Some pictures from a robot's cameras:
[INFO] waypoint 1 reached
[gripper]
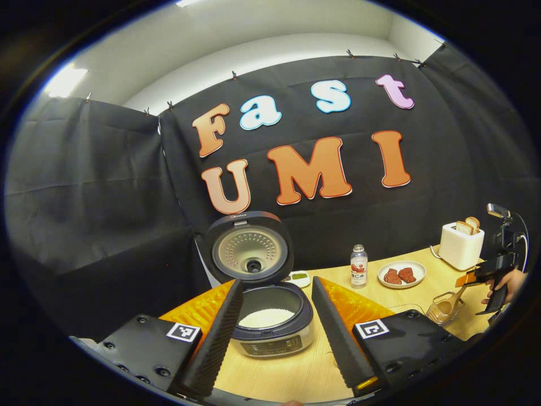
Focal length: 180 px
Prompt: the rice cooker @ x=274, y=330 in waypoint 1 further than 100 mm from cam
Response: yes

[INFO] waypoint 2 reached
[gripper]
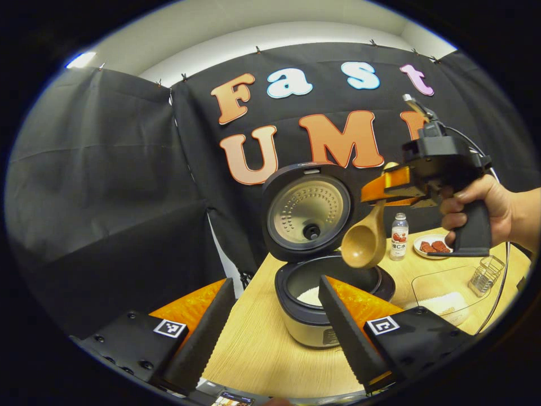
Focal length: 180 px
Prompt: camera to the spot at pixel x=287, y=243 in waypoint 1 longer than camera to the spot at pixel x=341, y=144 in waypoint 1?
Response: no

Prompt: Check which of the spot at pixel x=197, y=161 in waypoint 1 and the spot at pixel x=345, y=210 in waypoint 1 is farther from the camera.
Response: the spot at pixel x=197, y=161 in waypoint 1

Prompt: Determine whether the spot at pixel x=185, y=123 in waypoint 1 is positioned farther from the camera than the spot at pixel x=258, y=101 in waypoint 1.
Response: yes

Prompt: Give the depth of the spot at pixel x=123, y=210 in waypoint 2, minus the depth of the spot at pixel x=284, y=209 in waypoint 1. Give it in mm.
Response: -332 mm

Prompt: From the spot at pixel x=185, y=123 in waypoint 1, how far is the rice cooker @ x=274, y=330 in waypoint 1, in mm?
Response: about 1291 mm

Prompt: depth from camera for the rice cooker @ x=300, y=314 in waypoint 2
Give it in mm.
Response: about 246 mm

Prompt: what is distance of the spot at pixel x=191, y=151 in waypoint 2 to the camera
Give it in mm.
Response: about 954 mm

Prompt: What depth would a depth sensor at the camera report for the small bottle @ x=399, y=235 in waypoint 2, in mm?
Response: about 502 mm

